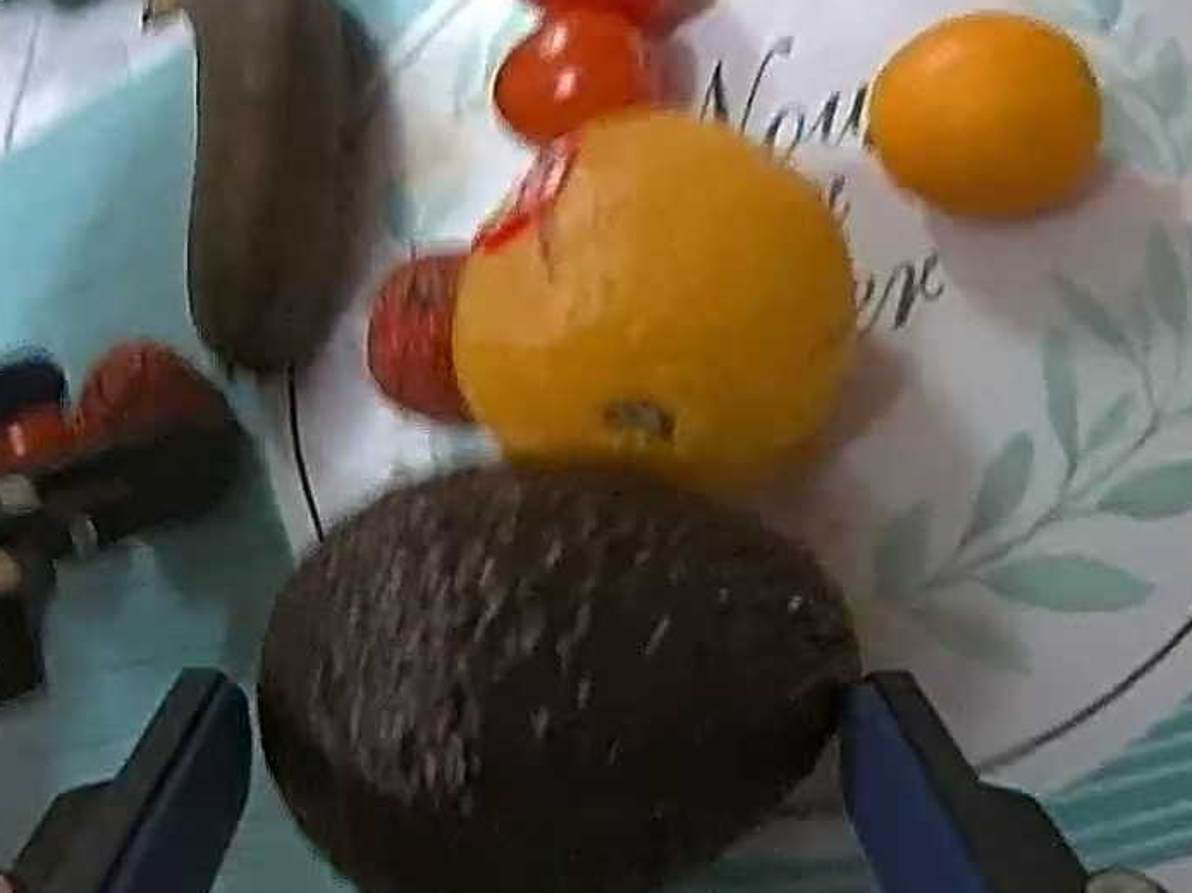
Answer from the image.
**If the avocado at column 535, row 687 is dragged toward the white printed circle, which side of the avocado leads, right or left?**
Right.

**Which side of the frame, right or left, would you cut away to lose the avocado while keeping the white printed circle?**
Left.

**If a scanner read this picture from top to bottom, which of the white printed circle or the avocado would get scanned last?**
The avocado.

